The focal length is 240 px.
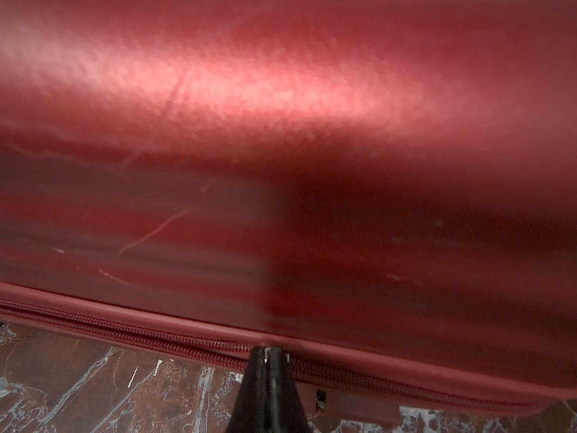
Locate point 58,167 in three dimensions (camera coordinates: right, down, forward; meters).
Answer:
(-0.059, -0.012, 0.056)

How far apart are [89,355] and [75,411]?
40 millimetres

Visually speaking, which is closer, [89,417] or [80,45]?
[80,45]

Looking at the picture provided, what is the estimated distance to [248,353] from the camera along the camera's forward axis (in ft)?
0.369

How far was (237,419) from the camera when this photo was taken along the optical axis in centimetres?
6.0

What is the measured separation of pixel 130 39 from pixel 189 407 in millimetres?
246

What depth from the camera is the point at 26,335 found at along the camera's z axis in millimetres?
215

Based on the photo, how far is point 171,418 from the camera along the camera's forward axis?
0.633ft

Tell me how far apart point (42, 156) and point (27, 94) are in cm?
1.3

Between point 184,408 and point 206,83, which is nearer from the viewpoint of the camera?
point 206,83

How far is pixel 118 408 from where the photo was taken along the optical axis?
192 mm

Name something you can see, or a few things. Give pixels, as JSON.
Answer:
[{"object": "zippers", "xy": [115, 329]}]

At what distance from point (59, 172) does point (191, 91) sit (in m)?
0.041

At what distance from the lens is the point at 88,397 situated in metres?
0.194

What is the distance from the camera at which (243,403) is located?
0.212ft

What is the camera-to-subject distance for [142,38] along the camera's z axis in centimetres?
4.9

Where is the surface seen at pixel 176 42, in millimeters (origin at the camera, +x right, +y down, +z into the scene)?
(-24, -34, 49)

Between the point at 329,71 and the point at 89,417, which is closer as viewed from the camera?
the point at 329,71
